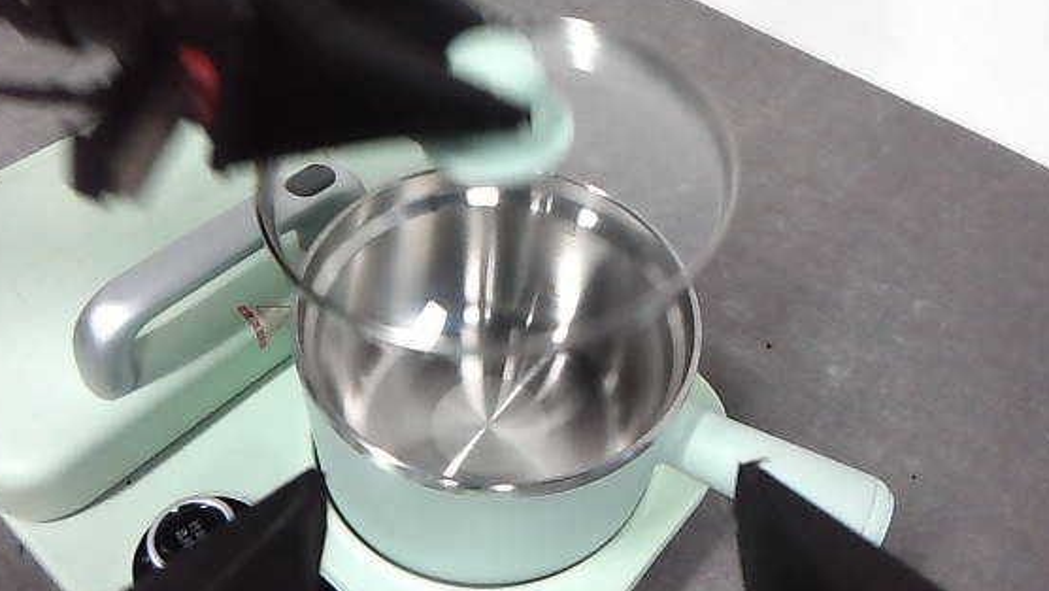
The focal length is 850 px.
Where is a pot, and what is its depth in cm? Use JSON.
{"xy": [500, 439], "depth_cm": 38.2}
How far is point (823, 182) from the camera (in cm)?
60.8
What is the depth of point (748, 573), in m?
0.115
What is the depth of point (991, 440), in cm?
47.6
